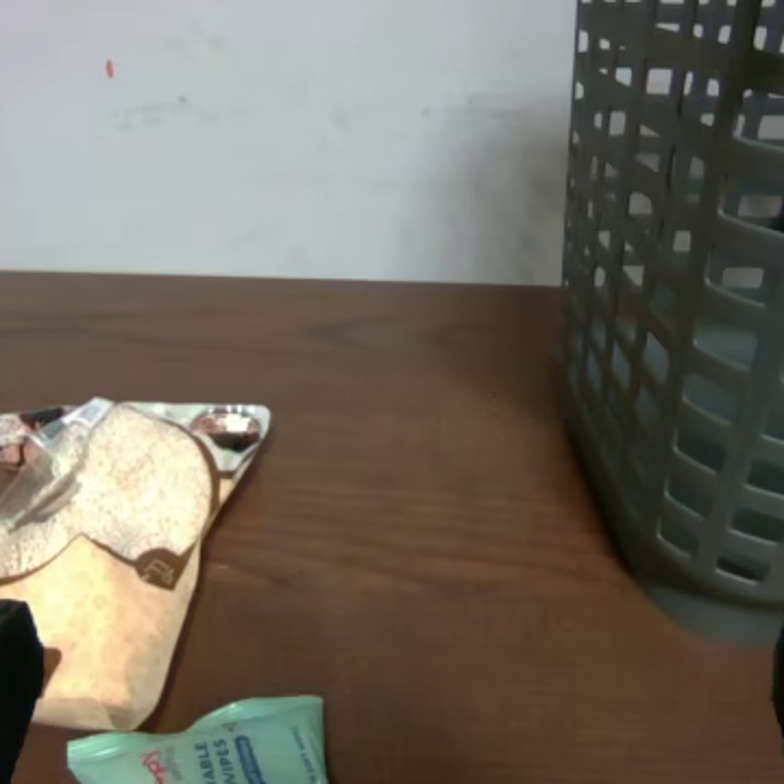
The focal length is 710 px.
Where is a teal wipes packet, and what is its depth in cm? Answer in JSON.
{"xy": [253, 743], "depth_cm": 22.6}
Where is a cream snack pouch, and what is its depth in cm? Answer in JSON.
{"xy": [79, 545], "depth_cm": 31.0}
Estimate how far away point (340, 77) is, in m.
0.526
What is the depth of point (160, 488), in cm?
34.4
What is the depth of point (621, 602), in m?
0.319
